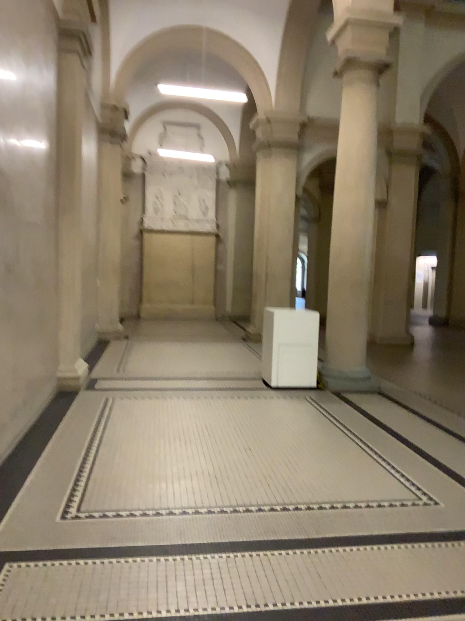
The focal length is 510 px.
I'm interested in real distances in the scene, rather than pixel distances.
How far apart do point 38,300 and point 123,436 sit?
5.02 ft

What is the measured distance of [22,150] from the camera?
161 inches

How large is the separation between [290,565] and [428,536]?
89 centimetres

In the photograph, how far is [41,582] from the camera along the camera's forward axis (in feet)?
7.87

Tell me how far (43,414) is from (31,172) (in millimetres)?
2266

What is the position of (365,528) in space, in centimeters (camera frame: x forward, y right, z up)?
(301, 77, -129)

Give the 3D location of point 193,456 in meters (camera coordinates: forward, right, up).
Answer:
(4.06, -0.31, -1.16)

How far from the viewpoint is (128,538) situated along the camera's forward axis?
9.23 feet

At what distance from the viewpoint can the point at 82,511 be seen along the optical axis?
3.10 m

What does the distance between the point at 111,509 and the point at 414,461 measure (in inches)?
94.2

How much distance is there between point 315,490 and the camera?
11.6ft

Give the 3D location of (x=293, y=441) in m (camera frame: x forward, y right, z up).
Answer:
(4.47, 0.52, -1.15)

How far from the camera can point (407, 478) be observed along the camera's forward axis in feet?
12.4

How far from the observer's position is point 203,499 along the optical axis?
331 cm

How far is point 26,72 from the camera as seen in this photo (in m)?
3.99

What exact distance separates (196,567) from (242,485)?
102cm

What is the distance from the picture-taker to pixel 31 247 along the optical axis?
4.53m
